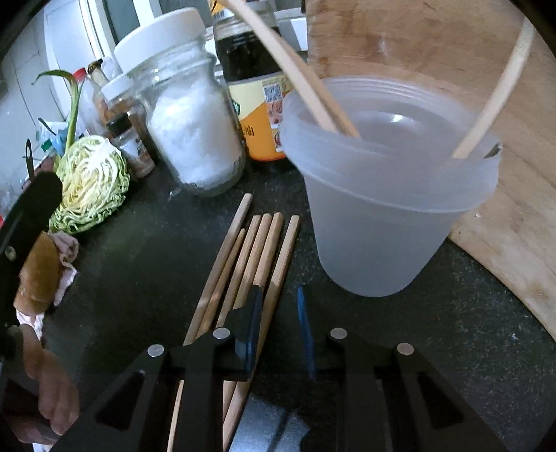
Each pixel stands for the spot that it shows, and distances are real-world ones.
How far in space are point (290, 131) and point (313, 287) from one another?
0.322ft

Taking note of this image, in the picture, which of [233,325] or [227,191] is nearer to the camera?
[233,325]

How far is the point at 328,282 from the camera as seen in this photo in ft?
0.442

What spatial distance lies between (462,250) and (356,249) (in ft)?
0.381

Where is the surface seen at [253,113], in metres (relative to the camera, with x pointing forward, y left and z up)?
(0.168, 0.021, 0.095)

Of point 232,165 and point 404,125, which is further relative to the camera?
point 232,165

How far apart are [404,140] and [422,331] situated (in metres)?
0.111

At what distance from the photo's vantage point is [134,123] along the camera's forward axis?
0.814ft

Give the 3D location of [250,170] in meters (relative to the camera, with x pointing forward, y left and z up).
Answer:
(0.230, 0.029, 0.060)

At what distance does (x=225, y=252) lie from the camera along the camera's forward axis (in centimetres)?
15.8

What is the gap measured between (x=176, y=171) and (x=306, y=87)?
0.153m

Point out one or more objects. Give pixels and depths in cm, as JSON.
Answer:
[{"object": "frosted plastic cup", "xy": [382, 222], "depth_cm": 6.3}]

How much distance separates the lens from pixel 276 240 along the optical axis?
0.159m

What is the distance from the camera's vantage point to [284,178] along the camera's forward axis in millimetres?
211

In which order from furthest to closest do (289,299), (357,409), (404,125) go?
(289,299), (404,125), (357,409)

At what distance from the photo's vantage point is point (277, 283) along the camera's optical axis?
13.6 cm

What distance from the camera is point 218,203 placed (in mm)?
206

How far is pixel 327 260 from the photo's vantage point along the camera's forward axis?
0.117 meters
